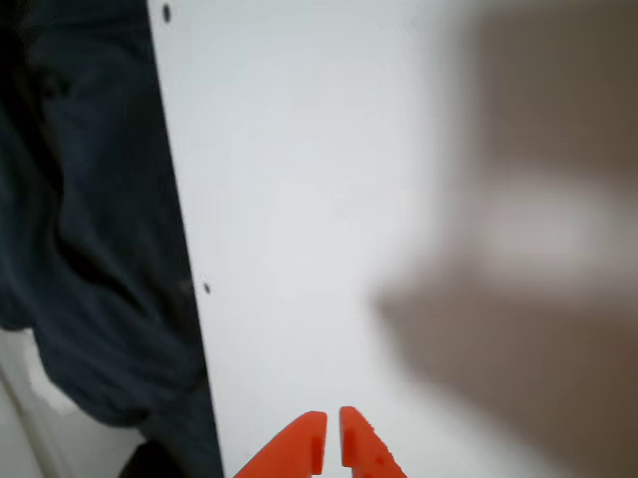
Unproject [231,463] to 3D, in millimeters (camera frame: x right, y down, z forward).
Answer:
(-76, 198, 313)

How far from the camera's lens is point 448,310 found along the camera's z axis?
0.11m

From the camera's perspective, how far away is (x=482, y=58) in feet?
0.27

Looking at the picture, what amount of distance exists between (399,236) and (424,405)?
0.07 metres

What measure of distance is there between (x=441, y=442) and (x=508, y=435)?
28mm

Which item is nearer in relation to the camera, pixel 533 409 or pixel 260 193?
pixel 533 409

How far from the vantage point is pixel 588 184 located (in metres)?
0.07

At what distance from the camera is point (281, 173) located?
0.14m

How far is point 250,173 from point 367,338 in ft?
0.29

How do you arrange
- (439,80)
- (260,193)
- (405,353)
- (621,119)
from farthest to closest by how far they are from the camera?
(260,193), (405,353), (439,80), (621,119)

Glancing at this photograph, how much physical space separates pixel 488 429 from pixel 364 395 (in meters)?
0.05

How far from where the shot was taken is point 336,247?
13.4 centimetres

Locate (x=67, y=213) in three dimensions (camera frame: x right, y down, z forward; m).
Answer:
(-0.235, -0.030, 0.328)

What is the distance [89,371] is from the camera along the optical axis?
48.7 cm

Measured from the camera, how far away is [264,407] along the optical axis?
22.7cm

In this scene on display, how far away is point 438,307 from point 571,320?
1.38 inches

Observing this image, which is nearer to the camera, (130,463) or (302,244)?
(302,244)

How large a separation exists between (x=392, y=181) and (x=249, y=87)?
7.4cm

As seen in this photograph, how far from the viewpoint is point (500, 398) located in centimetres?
10.6

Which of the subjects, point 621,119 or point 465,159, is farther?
point 465,159

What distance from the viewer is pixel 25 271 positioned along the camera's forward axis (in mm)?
383

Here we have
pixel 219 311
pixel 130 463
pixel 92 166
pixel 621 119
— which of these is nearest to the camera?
pixel 621 119

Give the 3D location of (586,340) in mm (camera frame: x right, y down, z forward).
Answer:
(67, 23, 85)
